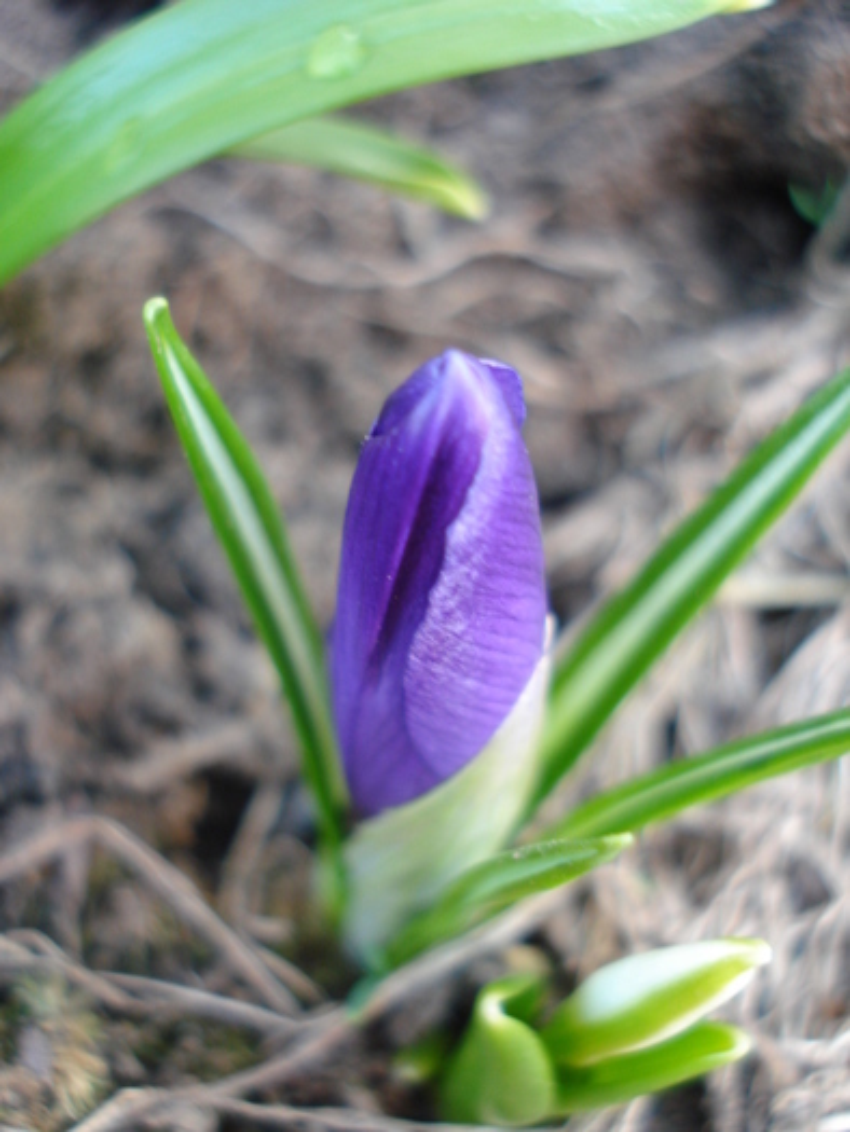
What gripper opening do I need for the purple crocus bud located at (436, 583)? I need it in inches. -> 0.5
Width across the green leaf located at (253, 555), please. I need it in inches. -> 0.2
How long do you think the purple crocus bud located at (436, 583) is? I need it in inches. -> 1.2
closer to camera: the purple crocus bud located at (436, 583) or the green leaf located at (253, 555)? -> purple crocus bud
